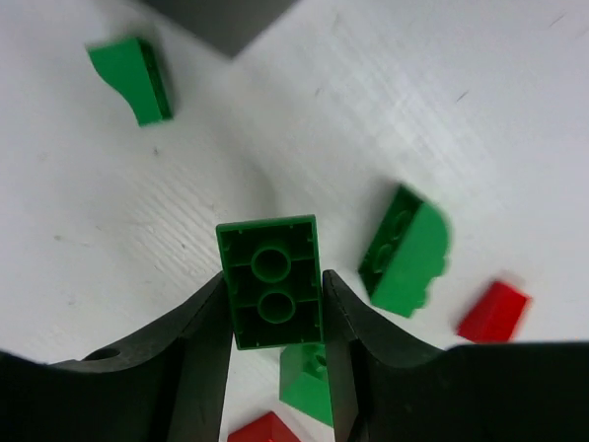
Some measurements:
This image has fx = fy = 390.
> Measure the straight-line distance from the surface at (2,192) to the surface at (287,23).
14.4 cm
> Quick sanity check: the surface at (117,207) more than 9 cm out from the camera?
yes
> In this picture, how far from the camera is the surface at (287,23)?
15.3 cm
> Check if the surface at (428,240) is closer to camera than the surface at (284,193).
yes
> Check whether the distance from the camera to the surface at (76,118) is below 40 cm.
yes
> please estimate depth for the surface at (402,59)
15.8 cm
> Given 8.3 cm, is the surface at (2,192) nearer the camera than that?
no
